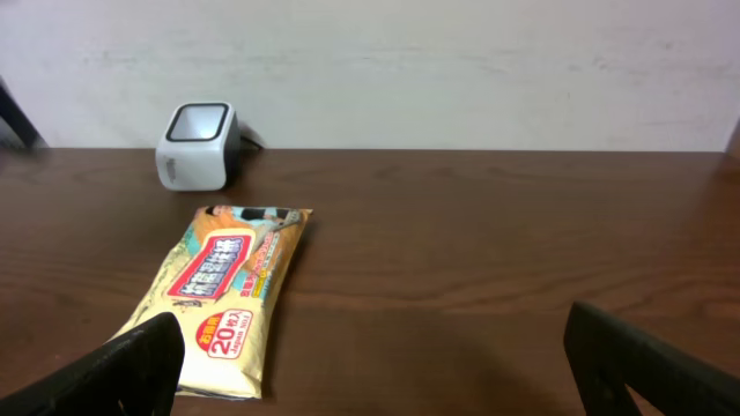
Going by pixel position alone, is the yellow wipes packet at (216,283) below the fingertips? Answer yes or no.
no
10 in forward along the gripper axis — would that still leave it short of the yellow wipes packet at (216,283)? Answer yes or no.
no
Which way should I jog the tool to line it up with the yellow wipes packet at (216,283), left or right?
left
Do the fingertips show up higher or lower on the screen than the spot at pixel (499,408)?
higher
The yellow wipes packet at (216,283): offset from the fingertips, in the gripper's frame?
4.6 in to the left, 4.1 in down, 6.5 in forward
